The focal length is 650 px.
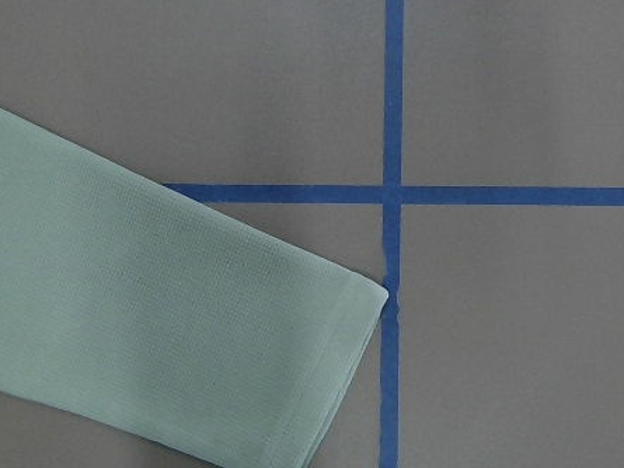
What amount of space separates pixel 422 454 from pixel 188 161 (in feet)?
0.675

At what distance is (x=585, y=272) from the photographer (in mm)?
345

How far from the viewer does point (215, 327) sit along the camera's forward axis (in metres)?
0.361

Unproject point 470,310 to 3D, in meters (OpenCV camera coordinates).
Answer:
(0.087, 0.042, 0.350)

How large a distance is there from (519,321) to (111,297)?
224mm

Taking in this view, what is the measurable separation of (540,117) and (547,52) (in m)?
0.036

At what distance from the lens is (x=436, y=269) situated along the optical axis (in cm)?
35.2

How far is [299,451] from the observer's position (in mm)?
355

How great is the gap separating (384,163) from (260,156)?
0.069 m

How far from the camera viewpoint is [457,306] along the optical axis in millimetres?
350

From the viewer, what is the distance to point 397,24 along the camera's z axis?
35.7 centimetres

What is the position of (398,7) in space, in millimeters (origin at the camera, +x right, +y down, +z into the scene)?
(48, -126, 357)

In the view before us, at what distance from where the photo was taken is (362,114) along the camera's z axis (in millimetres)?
357

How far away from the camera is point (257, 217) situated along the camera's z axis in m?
0.361

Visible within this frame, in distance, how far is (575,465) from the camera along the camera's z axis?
0.343m

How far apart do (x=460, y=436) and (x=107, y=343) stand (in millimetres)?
200

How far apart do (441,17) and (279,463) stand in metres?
0.260

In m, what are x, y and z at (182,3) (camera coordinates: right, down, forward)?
(-0.072, -0.129, 0.368)
